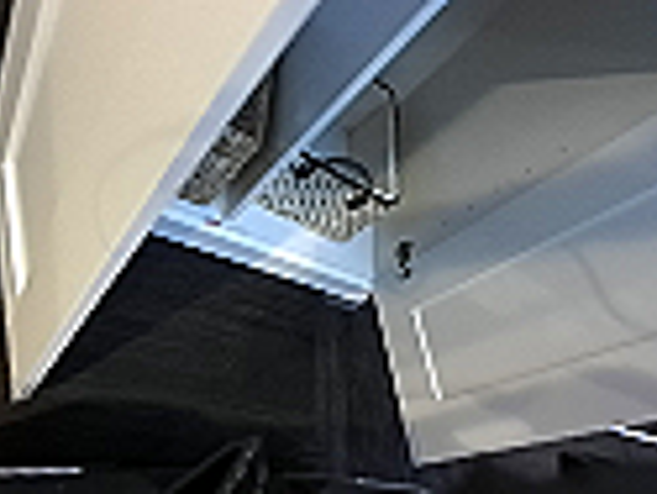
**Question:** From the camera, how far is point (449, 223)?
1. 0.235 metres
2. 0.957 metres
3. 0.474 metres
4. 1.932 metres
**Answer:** 2. 0.957 metres

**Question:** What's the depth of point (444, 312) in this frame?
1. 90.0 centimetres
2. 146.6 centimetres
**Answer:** 1. 90.0 centimetres

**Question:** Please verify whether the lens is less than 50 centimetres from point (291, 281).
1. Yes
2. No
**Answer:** 2. No

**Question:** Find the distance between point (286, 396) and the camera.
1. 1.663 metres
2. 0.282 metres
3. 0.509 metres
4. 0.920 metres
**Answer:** 4. 0.920 metres

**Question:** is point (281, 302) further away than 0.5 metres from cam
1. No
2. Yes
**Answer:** 2. Yes

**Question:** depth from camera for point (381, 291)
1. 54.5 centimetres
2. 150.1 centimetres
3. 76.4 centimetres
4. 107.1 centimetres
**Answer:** 4. 107.1 centimetres

